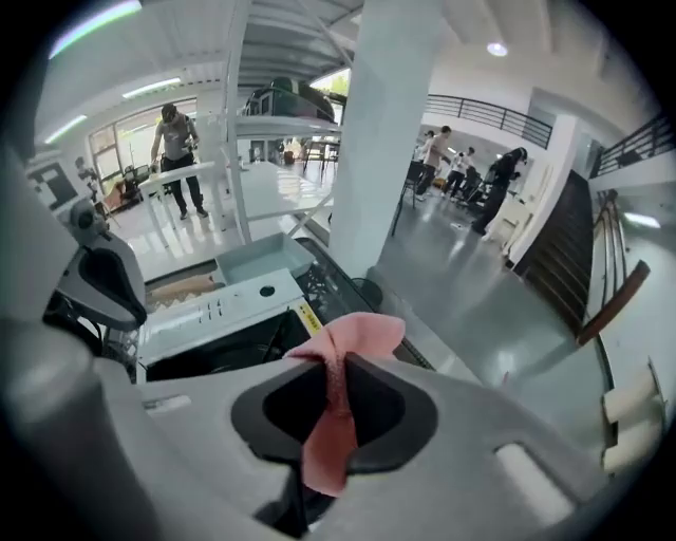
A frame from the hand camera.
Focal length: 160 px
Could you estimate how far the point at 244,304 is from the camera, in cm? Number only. 19.9
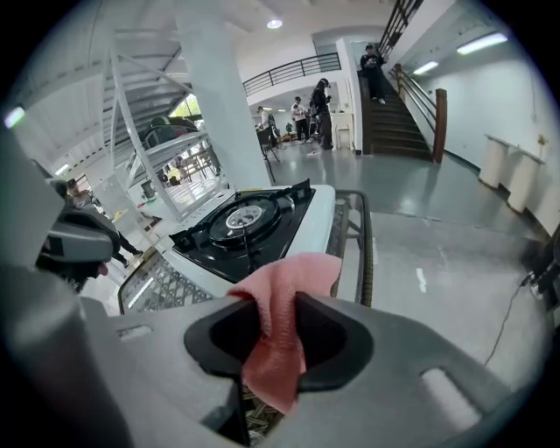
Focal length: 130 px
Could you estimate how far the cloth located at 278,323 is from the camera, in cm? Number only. 9.1
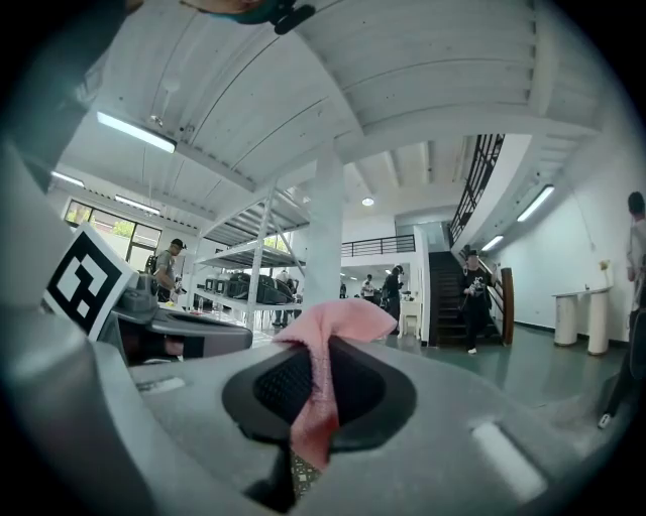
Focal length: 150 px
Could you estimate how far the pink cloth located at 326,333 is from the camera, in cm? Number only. 10.1
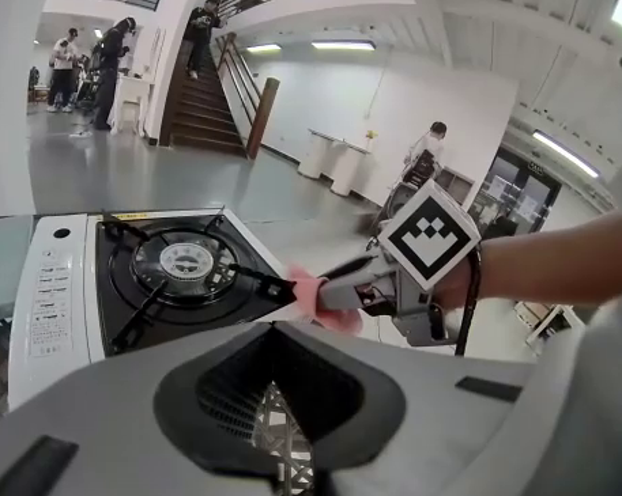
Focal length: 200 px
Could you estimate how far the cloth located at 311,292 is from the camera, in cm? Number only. 25.1
